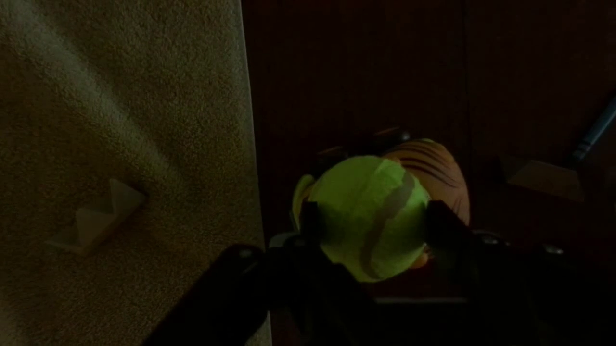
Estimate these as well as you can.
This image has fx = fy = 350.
<question>Horizontal direction for moving the tennis ball to the tan towel seen at <125, 92>? (left/right)</question>
<answer>left</answer>
<question>Looking from the tennis ball in the image, is the tan towel seen at <125, 92> up or down?</question>
<answer>up</answer>
<question>hey, quick one: if someone slid the tennis ball over to the tan towel seen at <125, 92>, would it be getting closer to the camera or farther from it?</question>
<answer>farther</answer>
<question>Is the tennis ball slimmer than 0.8 inches? Return a boolean.</question>
<answer>false</answer>
